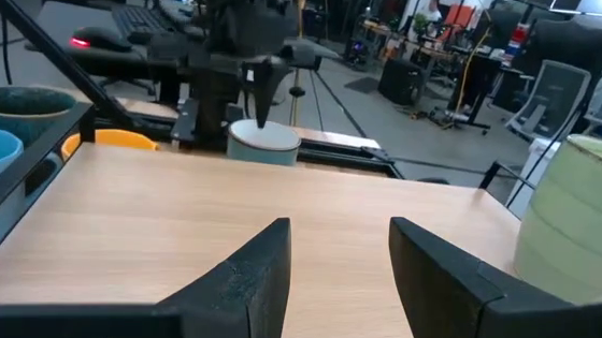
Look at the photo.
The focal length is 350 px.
- What's the camera depth reading for the surface at column 553, row 119? A rough figure will do. Use a full sentence.
- Measured from the camera, the surface at column 553, row 119 is 2.6 m away.
- I want to know how far the surface at column 362, row 160 is from the camera. A rough figure will do. Use a full sentence.
- The z-distance from the camera to the surface at column 362, row 160 is 0.7 m.
- Looking at this photo, what's the depth of the surface at column 152, row 70? A rough figure will do. Use a full sentence.
- Looking through the camera, the surface at column 152, row 70 is about 0.8 m away.
